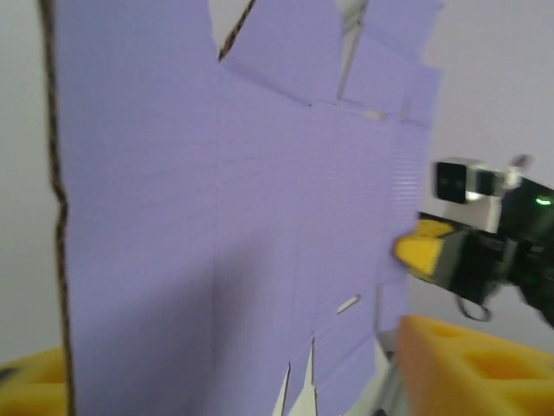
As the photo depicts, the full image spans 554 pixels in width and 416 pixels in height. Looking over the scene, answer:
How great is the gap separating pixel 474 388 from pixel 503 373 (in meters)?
0.01

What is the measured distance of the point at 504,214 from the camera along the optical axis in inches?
13.76

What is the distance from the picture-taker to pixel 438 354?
0.261 ft

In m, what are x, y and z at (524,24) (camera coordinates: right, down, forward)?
(0.484, -0.354, 0.652)

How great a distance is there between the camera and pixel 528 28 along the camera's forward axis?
65.0cm

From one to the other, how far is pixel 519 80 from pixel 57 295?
2.756 ft

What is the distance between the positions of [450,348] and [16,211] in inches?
12.84

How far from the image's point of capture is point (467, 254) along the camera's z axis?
0.31 metres

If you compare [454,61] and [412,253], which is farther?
[454,61]

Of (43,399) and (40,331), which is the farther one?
(40,331)

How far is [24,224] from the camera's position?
0.28m

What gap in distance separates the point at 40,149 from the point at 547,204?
49.8 centimetres

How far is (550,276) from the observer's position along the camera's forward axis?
325mm

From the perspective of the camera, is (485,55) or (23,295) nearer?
(23,295)

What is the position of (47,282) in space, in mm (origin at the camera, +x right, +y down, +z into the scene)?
(-185, 60, 274)

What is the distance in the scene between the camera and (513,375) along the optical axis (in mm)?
74

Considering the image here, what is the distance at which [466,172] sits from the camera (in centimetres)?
31.4

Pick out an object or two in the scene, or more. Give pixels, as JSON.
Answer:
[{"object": "sheet", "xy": [217, 217]}]
